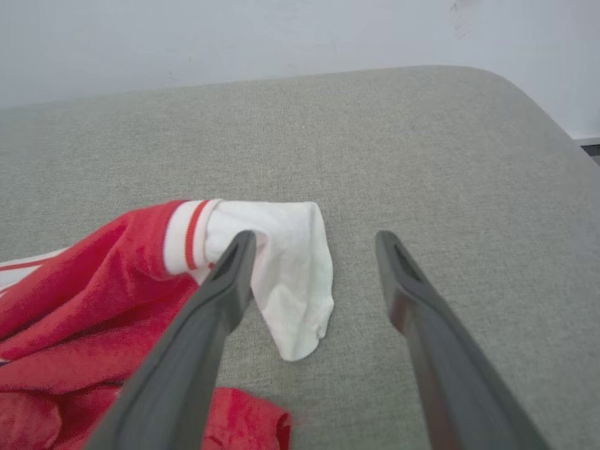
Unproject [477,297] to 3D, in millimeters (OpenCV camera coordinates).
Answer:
(106, 43, 177)

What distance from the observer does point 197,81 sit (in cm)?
51.2

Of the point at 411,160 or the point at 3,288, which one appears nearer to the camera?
the point at 3,288

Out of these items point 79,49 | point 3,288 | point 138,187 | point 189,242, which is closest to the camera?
point 189,242

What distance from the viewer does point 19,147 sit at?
290 millimetres

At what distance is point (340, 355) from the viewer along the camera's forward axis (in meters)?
0.162

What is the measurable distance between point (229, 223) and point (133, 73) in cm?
49.3

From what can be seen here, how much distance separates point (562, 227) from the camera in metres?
0.205

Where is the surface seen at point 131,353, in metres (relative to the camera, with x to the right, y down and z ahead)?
(-0.083, 0.063, 0.151)

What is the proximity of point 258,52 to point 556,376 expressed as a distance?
1.727 feet

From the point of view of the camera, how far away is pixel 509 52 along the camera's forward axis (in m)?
0.504

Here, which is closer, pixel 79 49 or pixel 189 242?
pixel 189 242

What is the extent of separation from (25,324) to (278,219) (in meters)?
0.130

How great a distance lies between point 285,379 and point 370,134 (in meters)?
0.209

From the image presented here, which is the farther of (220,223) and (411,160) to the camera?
(411,160)

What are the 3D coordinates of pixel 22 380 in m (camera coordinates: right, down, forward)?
(-0.120, 0.067, 0.130)

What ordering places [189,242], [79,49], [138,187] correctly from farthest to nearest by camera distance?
1. [79,49]
2. [138,187]
3. [189,242]

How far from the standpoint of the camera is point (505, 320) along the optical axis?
6.65 inches

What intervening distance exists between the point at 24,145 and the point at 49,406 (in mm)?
275

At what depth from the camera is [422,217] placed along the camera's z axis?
214 mm

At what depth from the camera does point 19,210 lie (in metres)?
0.235

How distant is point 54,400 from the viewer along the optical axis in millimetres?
132

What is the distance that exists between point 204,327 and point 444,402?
54 mm
